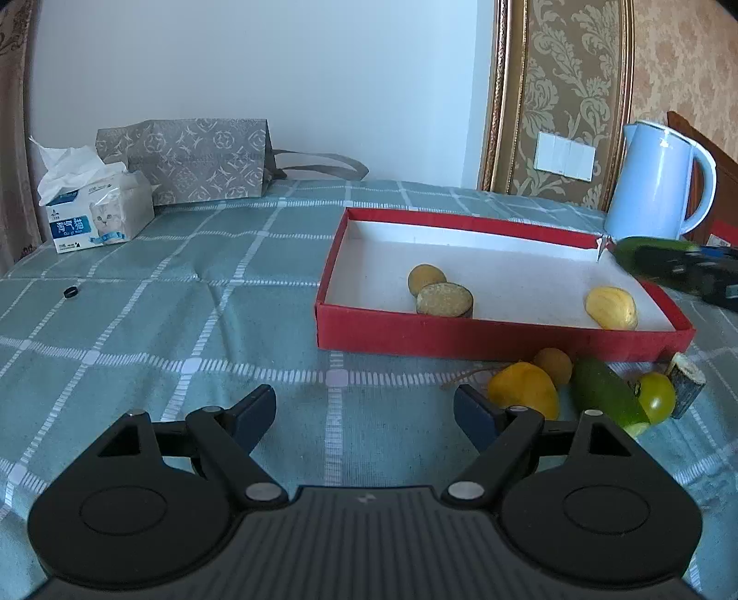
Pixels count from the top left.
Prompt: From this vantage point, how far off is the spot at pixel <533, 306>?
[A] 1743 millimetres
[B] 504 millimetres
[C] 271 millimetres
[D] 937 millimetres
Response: C

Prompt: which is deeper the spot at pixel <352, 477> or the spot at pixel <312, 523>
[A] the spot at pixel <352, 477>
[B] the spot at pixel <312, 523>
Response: A

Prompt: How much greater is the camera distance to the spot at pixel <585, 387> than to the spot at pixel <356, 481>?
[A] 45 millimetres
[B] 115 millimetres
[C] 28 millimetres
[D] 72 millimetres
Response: C

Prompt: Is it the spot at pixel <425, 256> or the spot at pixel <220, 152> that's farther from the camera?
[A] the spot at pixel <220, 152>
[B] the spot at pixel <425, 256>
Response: A

